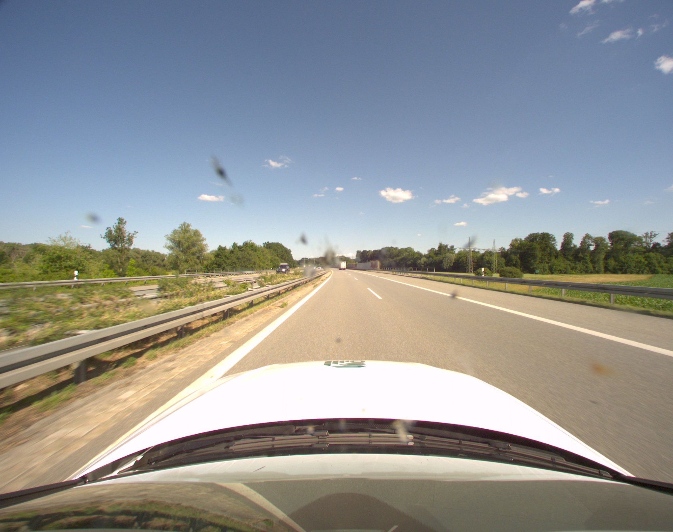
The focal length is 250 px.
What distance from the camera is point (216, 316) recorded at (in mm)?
7116

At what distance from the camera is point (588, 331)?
18.5 feet

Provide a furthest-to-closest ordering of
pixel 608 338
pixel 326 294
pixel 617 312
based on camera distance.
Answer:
pixel 326 294, pixel 617 312, pixel 608 338

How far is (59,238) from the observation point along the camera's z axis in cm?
2419

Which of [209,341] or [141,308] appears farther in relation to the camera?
[209,341]

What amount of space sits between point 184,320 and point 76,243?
30477 millimetres

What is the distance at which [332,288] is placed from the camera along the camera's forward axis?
1818 centimetres

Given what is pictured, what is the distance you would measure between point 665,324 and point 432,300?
20.6ft

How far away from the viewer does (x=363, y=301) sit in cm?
1101

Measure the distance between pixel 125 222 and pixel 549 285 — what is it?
313 feet

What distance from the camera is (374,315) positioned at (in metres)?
7.92

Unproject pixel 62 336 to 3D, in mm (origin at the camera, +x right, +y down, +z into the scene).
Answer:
(-3237, 824, 2930)

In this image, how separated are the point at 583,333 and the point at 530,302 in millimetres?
4873

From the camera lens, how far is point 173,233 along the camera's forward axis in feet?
211

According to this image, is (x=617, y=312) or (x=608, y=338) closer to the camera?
(x=608, y=338)

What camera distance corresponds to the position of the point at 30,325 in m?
3.24

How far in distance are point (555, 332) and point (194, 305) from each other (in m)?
7.93

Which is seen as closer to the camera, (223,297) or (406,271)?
(223,297)

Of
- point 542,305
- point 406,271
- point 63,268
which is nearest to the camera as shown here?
point 542,305

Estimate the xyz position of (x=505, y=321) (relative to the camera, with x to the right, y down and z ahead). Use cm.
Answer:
(436, 148, 668)

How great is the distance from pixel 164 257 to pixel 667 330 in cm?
8640

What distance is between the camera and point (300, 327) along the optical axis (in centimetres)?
641

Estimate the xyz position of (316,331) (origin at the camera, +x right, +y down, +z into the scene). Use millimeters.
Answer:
(-583, 1574, 6028)
